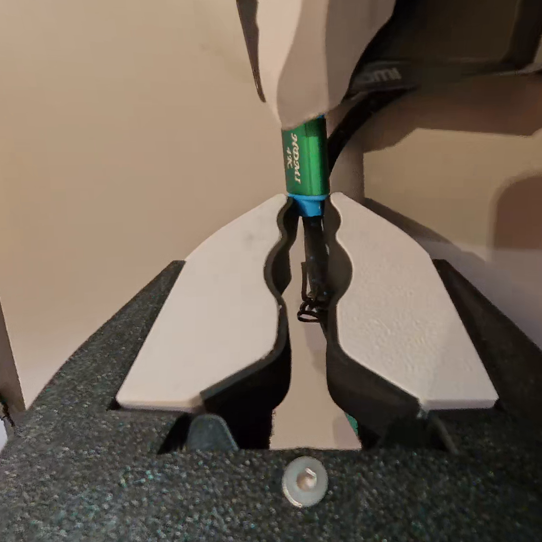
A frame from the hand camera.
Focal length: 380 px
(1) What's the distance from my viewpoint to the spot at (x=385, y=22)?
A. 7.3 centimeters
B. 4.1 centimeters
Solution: A
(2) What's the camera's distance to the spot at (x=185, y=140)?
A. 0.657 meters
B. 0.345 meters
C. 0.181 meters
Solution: C
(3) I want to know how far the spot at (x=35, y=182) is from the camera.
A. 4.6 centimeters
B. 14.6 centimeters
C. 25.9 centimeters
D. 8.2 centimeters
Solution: C
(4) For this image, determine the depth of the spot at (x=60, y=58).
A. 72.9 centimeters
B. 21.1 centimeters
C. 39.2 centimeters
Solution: B
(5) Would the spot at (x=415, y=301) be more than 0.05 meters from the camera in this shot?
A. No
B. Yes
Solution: B
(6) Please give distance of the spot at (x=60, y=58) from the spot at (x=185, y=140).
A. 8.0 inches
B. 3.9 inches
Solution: B
